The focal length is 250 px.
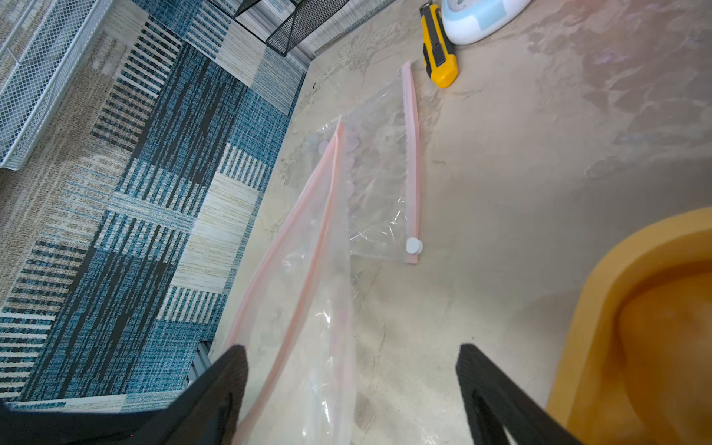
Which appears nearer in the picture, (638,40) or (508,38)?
(638,40)

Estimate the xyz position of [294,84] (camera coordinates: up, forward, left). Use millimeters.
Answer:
(350, 689, 157)

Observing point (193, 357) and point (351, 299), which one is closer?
point (351, 299)

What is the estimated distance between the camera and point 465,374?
3.62 inches

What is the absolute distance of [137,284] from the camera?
1.659 feet

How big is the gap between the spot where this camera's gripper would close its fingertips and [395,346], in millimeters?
172

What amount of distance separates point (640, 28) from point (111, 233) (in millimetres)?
752

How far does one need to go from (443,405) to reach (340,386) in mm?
119

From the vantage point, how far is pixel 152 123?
0.50 metres

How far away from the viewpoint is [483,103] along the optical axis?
10.48 inches

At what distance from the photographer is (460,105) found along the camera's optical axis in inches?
11.22

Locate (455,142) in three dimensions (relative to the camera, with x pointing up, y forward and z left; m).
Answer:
(0.081, 0.275, -0.114)

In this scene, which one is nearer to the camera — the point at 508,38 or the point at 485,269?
the point at 485,269

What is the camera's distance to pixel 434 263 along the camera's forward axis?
0.25m

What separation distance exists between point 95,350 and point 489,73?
769 mm

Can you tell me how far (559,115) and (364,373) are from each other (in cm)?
28.8

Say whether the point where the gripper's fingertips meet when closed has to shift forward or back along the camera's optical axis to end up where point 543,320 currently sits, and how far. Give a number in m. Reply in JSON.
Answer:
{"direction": "forward", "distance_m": 0.082}

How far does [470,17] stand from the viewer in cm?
27.7

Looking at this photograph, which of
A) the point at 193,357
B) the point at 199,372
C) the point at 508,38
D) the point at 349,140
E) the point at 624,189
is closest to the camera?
the point at 624,189

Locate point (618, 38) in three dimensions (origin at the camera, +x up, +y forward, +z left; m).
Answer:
(0.136, 0.199, -0.214)

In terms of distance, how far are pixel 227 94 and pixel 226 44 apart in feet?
0.34

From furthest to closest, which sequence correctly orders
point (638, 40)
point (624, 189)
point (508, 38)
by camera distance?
point (508, 38) → point (638, 40) → point (624, 189)

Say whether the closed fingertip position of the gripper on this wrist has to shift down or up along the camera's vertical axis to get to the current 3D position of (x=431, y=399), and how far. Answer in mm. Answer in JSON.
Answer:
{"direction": "down", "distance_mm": 90}

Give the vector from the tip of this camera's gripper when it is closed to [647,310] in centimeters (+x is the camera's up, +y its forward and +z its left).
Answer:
(1.1, 2.2, -13.9)

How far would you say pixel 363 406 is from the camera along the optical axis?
25.3 centimetres

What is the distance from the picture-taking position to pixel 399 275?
0.887 ft
